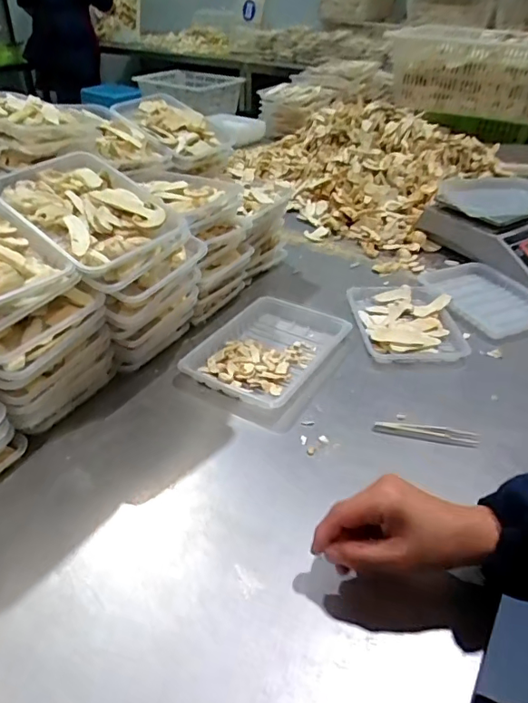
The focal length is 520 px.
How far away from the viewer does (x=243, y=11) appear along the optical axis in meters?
2.333

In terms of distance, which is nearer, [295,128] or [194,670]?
[194,670]

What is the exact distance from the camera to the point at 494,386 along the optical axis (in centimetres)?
64.9

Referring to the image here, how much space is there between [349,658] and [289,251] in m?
0.660

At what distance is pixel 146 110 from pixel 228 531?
68.7cm

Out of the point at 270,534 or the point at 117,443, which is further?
the point at 117,443

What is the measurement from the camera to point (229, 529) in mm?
481

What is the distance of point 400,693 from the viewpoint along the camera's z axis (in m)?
0.376

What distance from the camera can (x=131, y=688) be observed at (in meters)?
0.371

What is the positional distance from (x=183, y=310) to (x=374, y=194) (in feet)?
1.734

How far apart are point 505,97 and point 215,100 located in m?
1.430

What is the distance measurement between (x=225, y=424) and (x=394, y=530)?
0.820 ft

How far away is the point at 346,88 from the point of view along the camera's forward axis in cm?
154.2

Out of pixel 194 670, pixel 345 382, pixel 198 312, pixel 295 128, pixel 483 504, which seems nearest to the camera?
pixel 194 670

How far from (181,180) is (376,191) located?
454 millimetres

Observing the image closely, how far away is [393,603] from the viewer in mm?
429

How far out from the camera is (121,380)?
2.114 ft

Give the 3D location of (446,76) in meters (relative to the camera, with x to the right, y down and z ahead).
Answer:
(0.483, -0.727, 1.381)

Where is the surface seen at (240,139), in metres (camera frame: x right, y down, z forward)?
(-0.065, -0.599, 1.479)

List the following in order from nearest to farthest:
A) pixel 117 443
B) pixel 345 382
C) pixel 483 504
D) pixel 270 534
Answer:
pixel 483 504
pixel 270 534
pixel 117 443
pixel 345 382

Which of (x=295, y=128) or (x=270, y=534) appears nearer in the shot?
(x=270, y=534)

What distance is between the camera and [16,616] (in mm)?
412

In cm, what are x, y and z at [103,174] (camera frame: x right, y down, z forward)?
(-17.8, -19.7, 58.0)
